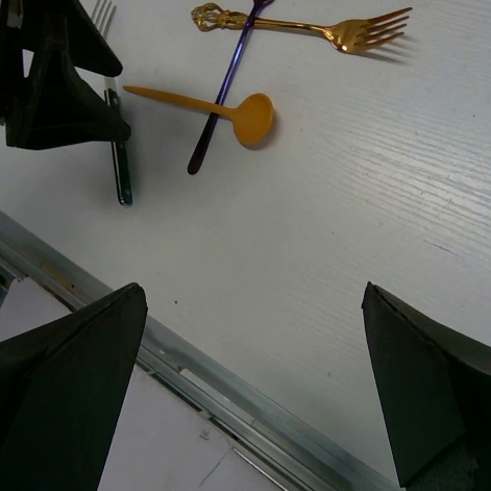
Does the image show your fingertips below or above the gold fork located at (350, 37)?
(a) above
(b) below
(b)
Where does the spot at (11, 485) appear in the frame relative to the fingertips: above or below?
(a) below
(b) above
(a)
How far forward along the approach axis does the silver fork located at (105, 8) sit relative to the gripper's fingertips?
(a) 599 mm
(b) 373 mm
(b)
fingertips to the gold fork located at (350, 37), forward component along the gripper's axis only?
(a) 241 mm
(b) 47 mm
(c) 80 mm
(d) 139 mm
(a)
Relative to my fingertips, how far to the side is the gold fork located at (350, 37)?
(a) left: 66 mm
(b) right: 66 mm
(b)
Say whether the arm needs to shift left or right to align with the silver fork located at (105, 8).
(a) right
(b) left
(b)
